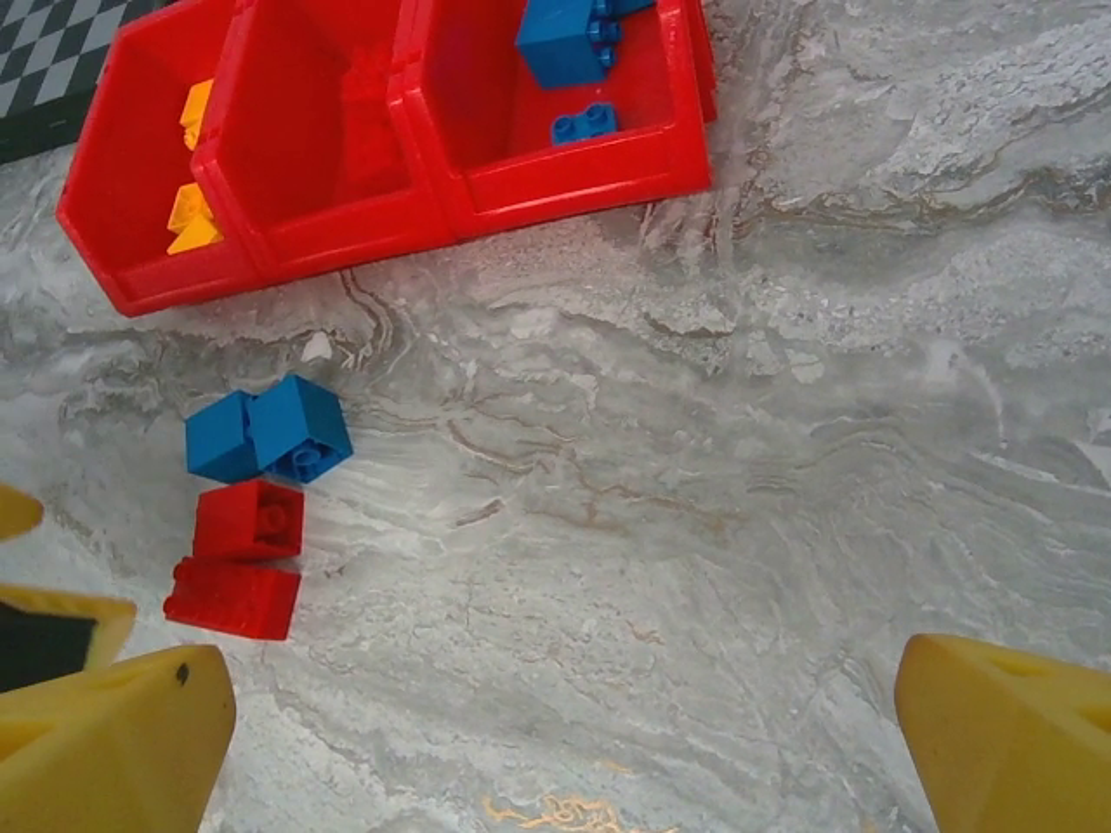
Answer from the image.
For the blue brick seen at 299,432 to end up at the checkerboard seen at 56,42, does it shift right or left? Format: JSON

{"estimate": "left"}

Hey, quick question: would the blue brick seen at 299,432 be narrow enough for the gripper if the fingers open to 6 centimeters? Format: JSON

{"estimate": true}

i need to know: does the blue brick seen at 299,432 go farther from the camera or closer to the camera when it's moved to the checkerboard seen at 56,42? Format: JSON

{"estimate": "farther"}

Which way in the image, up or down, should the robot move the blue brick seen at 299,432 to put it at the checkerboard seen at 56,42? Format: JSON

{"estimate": "up"}

